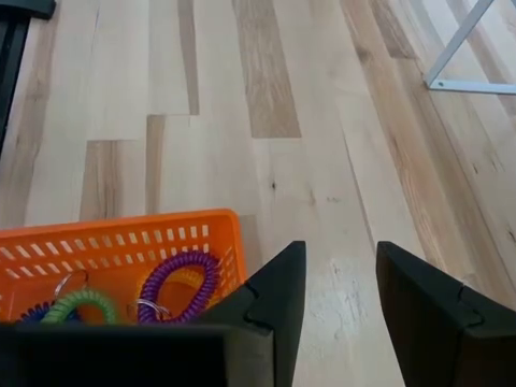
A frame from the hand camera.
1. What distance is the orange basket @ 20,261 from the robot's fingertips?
About 0.199m.
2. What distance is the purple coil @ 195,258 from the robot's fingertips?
About 0.152m.
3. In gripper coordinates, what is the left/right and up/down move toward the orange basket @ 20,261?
0.176m left, then 0.050m down.
